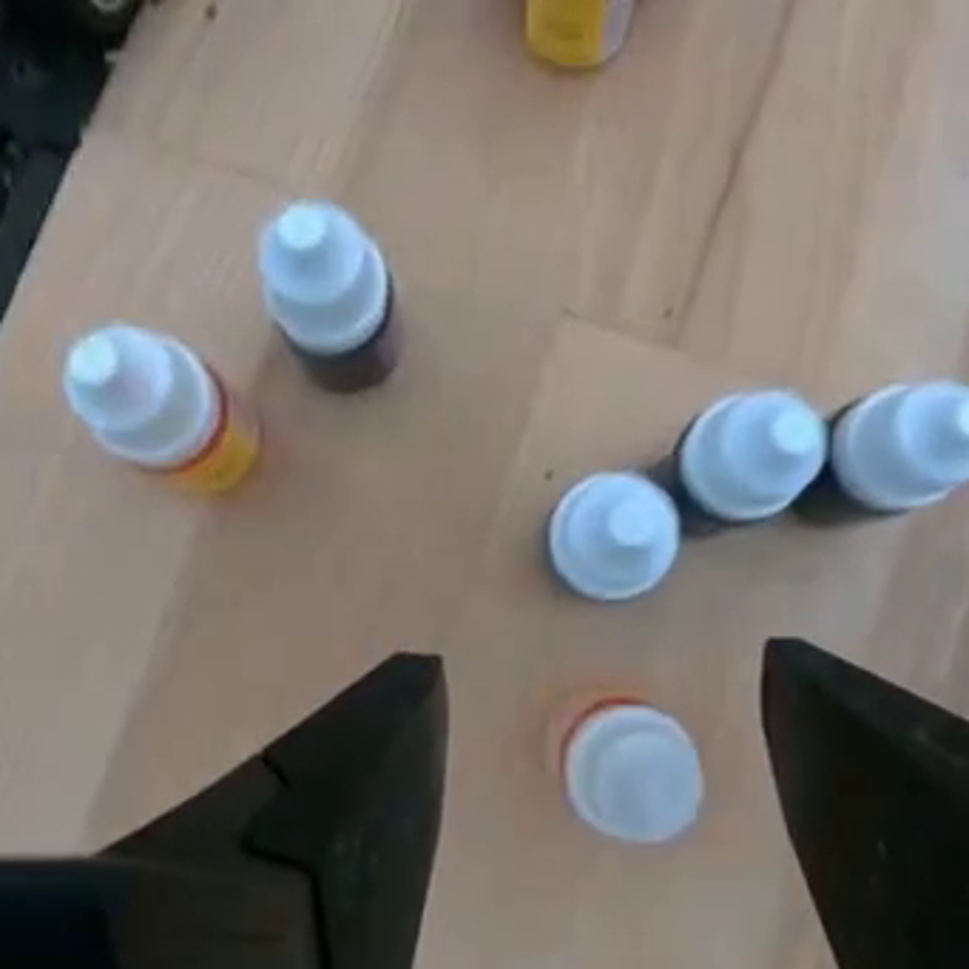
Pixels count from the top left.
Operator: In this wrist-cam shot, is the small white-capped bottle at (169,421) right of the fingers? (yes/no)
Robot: No
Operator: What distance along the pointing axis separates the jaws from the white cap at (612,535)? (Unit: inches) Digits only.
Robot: 0.4
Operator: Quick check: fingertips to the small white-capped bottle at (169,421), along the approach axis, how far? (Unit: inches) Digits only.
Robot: 0.9
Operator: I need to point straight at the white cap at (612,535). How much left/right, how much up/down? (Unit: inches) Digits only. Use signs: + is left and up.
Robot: [0.0, 0.5]
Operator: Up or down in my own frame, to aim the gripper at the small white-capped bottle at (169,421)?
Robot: up
